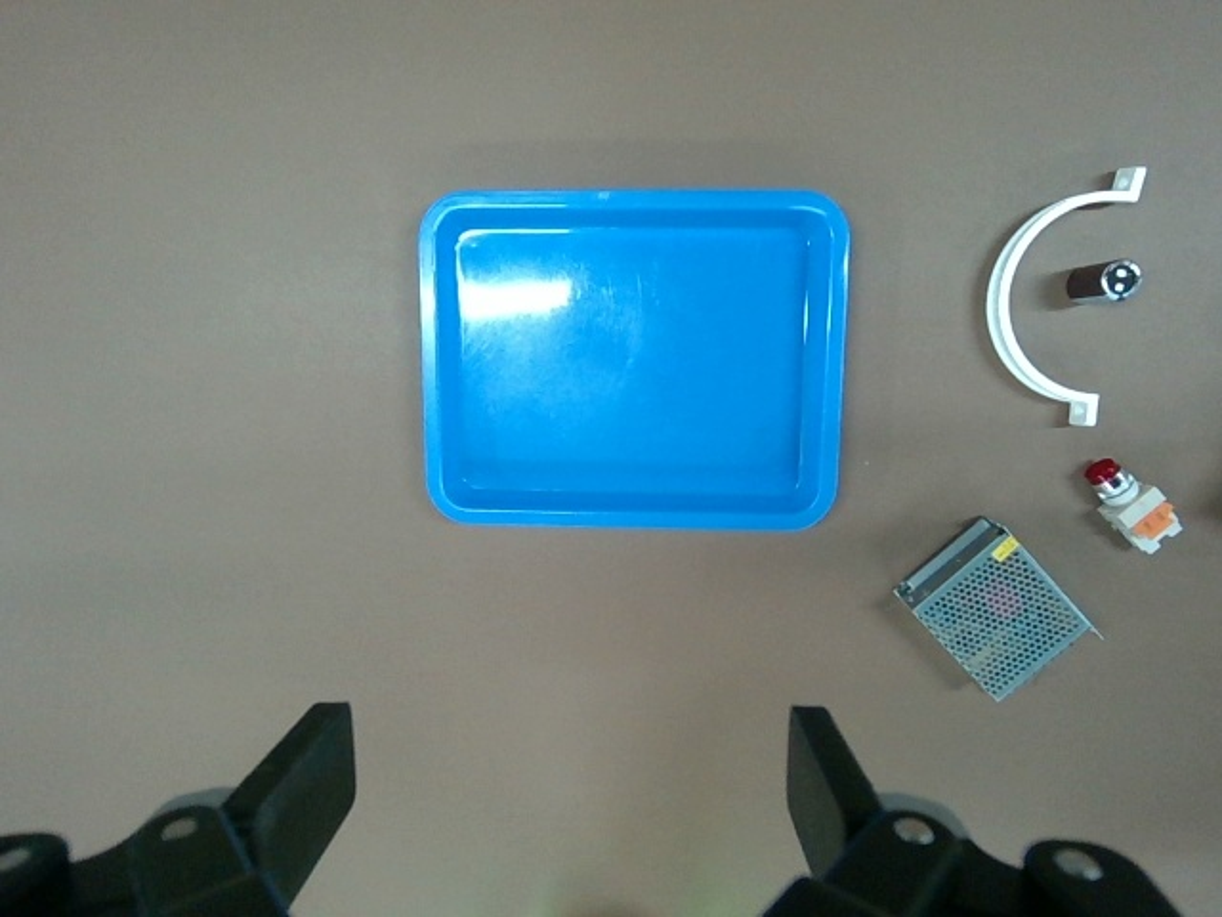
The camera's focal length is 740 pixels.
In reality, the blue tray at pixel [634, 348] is 332 mm wide.
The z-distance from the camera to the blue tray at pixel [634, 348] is 608 mm.
